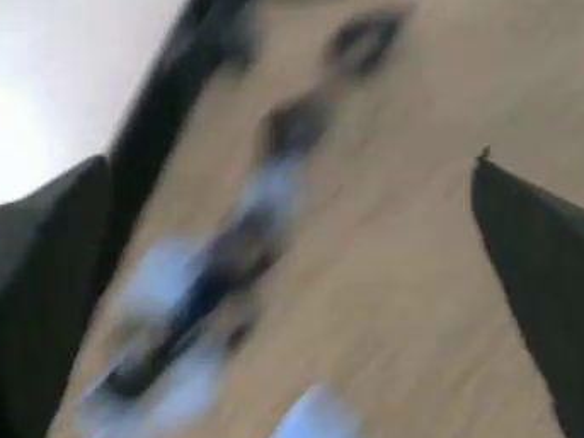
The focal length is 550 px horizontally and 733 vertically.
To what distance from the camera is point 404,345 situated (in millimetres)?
311

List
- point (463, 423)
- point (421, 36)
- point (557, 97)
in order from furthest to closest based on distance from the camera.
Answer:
1. point (421, 36)
2. point (557, 97)
3. point (463, 423)

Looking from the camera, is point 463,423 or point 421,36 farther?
point 421,36

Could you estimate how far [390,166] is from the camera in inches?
14.79

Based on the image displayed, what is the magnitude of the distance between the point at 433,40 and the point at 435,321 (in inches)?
7.05

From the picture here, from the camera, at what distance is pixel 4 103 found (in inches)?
13.45

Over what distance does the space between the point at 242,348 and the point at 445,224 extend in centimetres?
13.4

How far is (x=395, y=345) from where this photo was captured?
31.3 cm

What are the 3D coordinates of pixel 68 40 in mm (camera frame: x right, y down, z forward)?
(-159, -96, 379)

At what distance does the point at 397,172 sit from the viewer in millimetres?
371

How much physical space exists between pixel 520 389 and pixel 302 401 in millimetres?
111

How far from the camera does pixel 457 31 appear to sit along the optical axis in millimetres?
412

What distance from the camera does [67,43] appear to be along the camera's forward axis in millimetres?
379

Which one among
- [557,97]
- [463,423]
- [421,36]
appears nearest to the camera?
[463,423]

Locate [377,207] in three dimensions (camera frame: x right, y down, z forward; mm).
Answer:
(54, -7, 364)

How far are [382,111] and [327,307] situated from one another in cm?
12.4

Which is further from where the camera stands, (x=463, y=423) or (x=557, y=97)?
(x=557, y=97)

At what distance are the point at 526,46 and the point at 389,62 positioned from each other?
0.311ft

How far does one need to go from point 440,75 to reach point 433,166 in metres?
0.063

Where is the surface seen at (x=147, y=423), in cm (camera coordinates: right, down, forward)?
(-9.2, 9.6, 34.9)

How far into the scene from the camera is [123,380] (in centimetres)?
36.4

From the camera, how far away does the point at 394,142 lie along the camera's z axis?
1.261ft
